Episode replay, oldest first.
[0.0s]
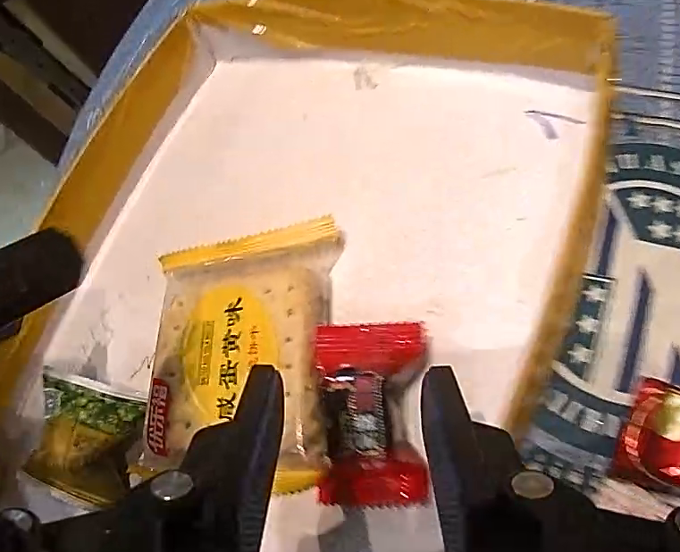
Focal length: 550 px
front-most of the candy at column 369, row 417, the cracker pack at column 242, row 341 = candy
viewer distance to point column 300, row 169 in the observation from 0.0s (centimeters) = 24.3
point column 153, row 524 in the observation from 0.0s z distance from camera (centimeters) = 7.1
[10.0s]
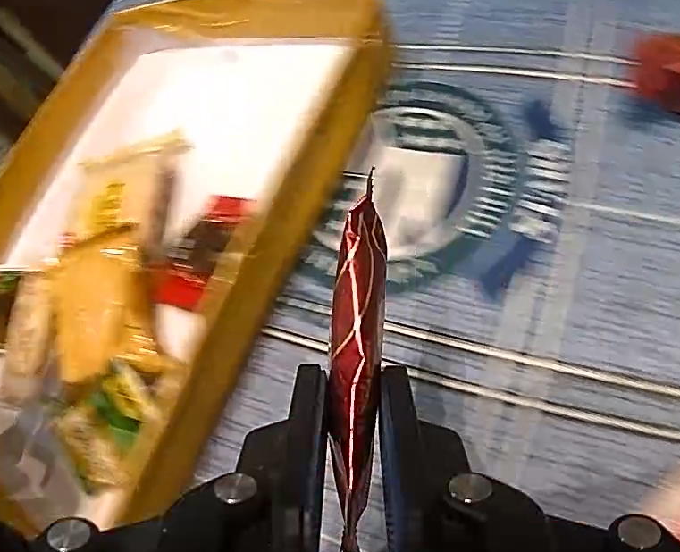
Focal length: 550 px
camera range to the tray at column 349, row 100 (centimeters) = 24.5
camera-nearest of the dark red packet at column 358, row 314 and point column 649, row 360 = dark red packet at column 358, row 314
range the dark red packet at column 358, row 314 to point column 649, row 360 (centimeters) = 11.7
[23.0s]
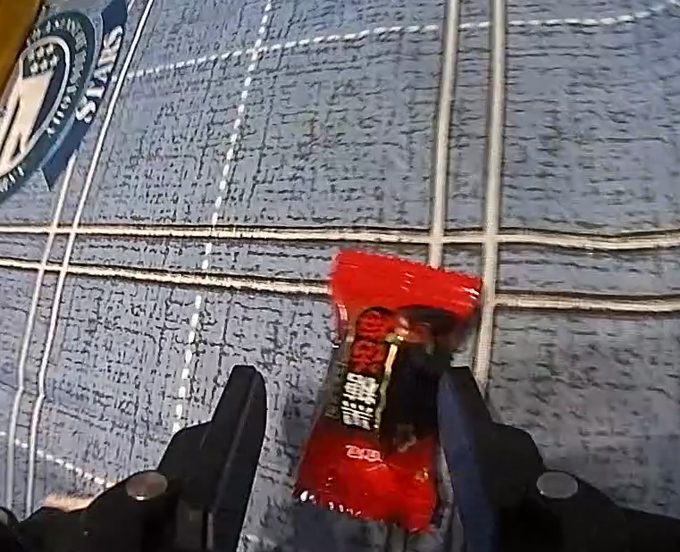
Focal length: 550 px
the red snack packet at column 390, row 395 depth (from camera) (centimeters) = 12.4
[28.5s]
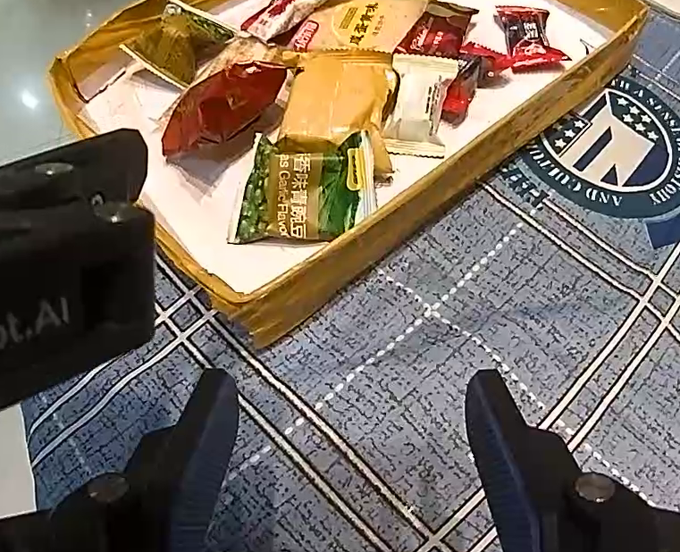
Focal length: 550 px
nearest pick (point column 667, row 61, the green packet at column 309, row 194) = green packet at column 309, row 194
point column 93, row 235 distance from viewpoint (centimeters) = 6.4
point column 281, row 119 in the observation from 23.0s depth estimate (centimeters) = 16.9
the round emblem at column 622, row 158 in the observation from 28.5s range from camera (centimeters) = 27.1
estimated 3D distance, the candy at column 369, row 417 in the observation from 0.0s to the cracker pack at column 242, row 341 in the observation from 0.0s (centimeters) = 5.6
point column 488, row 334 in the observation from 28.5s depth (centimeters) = 22.7
